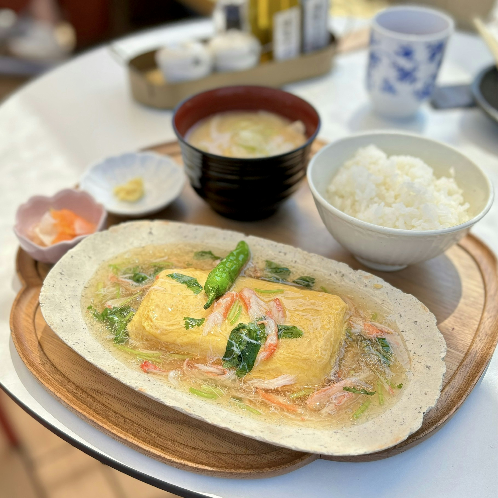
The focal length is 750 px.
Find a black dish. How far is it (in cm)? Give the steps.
Position in the image: (240, 173)
Opposite edges: (238, 86), (251, 219)
Apparent size = √((251 − 238)² + (219 − 86)²) = 134 px
Real size ≈ 10.1 cm
Depth = focal length × real size ÷ apparent size = 750 × 10.1 ÷ 134 = 56.5 cm
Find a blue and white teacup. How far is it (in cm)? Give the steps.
Position in the image: (405, 57)
Opposite edges: (387, 116), (421, 7)
Apparent size = √((421 − 387)² + (116 − 7)²) = 114 px
Real size ≈ 10.3 cm
Depth = focal length × real size ÷ apparent size = 750 × 10.3 ÷ 114 = 67.8 cm
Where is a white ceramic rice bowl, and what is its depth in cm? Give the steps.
Position in the image: (394, 239)
Opposite edges: (314, 200), (492, 200)
Apparent size = 492 − 314 = 178 px
Real size ≈ 12.6 cm
Depth = focal length × real size ÷ apparent size = 750 × 12.6 ÷ 178 = 53.1 cm
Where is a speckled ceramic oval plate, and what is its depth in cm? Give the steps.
Position in the image: (243, 424)
Opposite edges: (46, 281), (440, 388)
Apparent size = √((440 − 46)² + (388 − 281)²) = 408 px
Real size ≈ 26.1 cm
Depth = focal length × real size ÷ apparent size = 750 × 26.1 ÷ 408 = 48.0 cm
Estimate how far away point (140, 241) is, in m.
0.548
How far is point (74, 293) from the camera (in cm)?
50.9
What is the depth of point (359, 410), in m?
0.454
